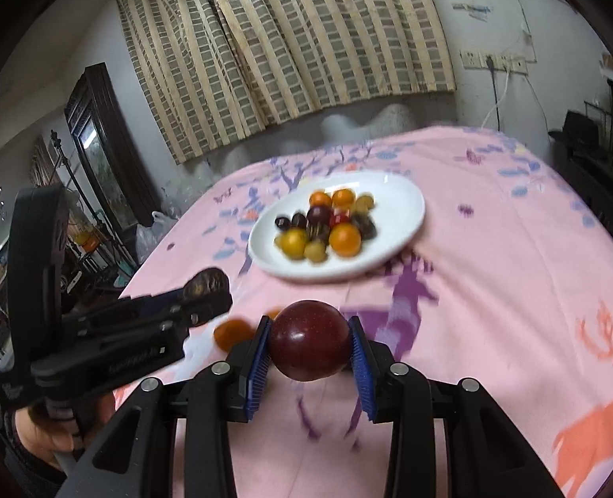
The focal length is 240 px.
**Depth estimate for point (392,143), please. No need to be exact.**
540 millimetres

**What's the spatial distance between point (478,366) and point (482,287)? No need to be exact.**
73 millimetres

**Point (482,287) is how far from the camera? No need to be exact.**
181 millimetres

